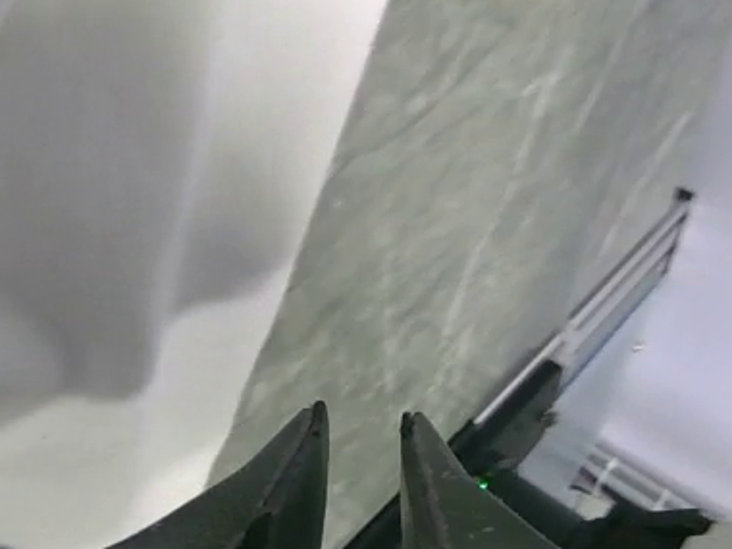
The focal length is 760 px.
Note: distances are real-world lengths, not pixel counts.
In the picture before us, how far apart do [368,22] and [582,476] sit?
0.64m

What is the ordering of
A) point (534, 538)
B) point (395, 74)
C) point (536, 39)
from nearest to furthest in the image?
point (534, 538) < point (395, 74) < point (536, 39)

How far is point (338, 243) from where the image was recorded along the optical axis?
0.21 metres

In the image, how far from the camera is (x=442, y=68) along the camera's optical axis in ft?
0.69

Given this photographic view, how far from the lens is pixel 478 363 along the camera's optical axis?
1.130 feet

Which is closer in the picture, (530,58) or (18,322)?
(18,322)

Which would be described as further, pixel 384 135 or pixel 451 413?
pixel 451 413

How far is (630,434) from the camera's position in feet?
2.28

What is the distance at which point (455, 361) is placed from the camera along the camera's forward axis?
32.2 cm

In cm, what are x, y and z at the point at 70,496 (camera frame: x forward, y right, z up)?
(16.9, -6.7, -5.0)

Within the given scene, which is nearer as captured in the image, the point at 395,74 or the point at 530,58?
the point at 395,74

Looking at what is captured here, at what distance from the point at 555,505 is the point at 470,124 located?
221 mm

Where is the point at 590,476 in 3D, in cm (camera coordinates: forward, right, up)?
(73.0, 22.4, -20.2)

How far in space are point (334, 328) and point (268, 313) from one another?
0.115 feet

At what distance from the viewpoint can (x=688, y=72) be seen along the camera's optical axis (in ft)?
1.32

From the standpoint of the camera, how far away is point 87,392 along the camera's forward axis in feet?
0.52

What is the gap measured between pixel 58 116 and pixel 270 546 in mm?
83

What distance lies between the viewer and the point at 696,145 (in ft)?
1.61

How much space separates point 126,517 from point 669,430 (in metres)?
0.59

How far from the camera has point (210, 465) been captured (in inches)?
8.18

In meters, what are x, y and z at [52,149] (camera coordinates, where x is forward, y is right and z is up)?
(0.129, -0.052, 0.021)

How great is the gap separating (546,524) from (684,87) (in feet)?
0.80

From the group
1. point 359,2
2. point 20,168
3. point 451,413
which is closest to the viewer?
point 20,168
